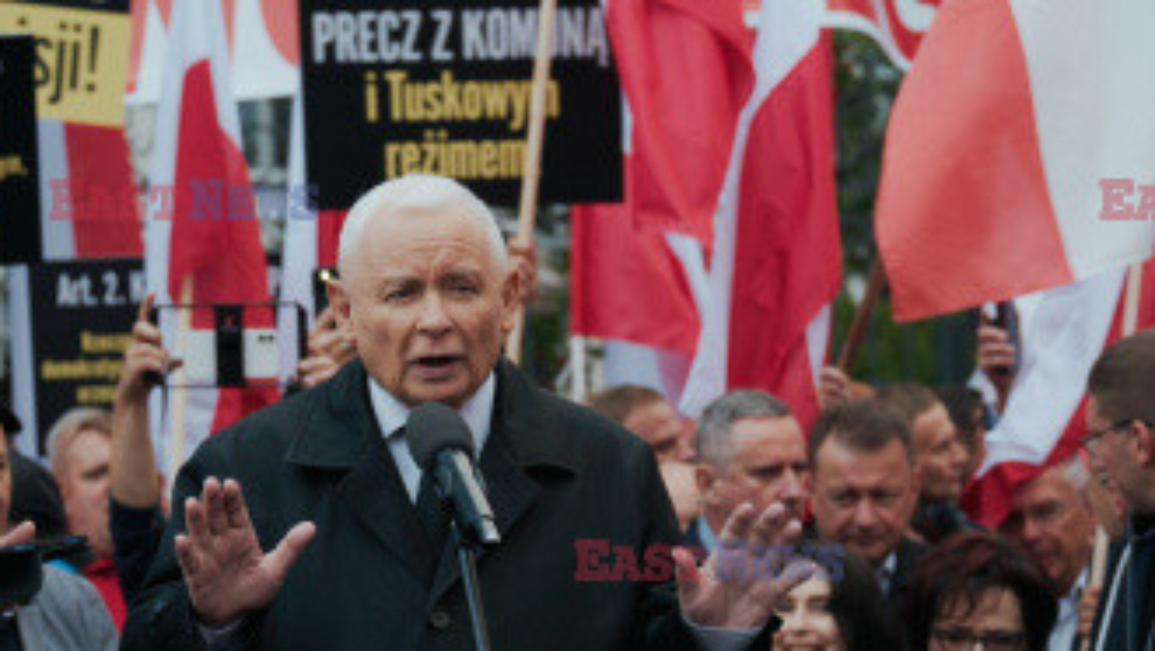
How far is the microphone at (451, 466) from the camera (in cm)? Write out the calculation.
Edge pixels: (423, 403), (488, 547)
Real size across the view ≈ 23.1 cm
Size in pixels = √((488 - 423)² + (547 - 403)²) = 158 px
Focal length ≈ 2260 px
Depth = focal length · real size / size in pixels = 2260 · 23.1 / 158 = 330.4 cm
